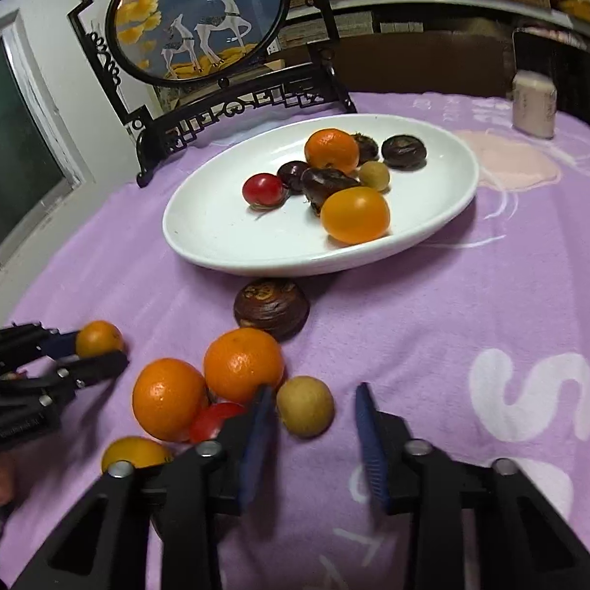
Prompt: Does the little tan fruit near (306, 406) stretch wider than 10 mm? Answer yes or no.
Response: Yes.

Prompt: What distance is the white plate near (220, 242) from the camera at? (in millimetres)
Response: It's 214 mm away.

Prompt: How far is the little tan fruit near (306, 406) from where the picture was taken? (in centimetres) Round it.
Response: Its depth is about 11 cm.

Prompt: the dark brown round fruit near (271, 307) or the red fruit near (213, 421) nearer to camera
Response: Closer: the red fruit

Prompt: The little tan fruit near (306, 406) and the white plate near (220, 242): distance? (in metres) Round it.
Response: Just about 0.15 m.

